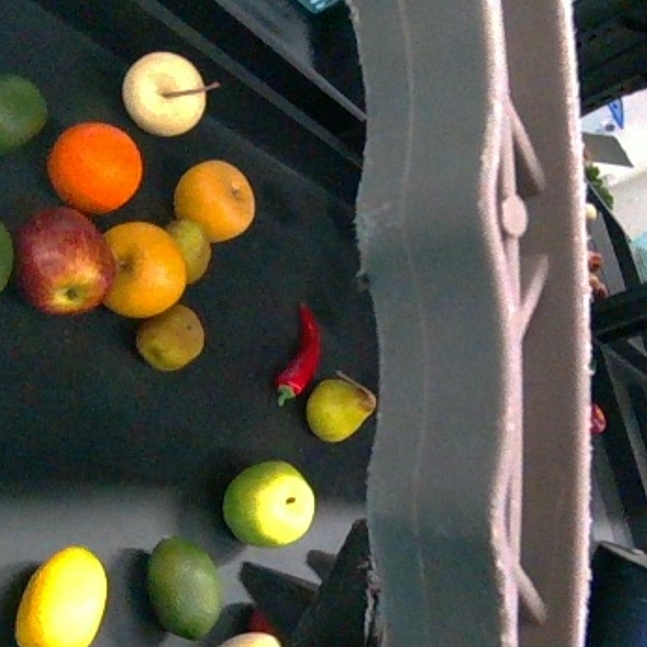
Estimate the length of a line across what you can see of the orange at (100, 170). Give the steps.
Physical span ≈ 7.5 cm
Edge pixels: (53, 146), (136, 188)
Apparent span = sqrt((136 - 53)^2 + (188 - 146)^2) = 93 px
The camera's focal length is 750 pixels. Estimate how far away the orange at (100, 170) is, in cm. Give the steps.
Distance = focal length * physical span / apparent span = 750 * 7.5 / 93 = 60.5 cm
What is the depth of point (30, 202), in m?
0.616
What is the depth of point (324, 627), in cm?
7.6
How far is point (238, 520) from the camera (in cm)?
67.8
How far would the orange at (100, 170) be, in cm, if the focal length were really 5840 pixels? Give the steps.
Distance = focal length * physical span / apparent span = 5840 * 7.5 / 93 = 471.0 cm
